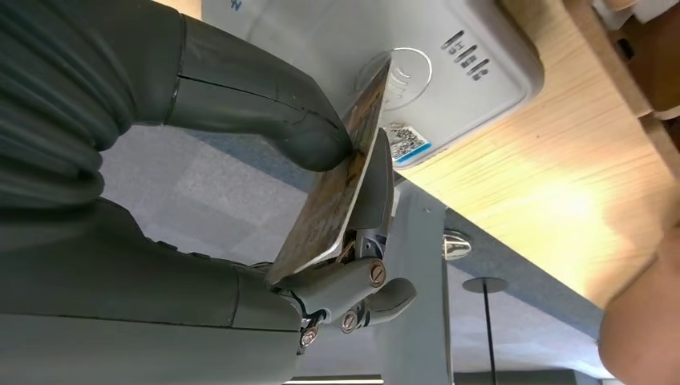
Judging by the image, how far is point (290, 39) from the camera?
0.145 metres

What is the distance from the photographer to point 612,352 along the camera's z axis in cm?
40.3
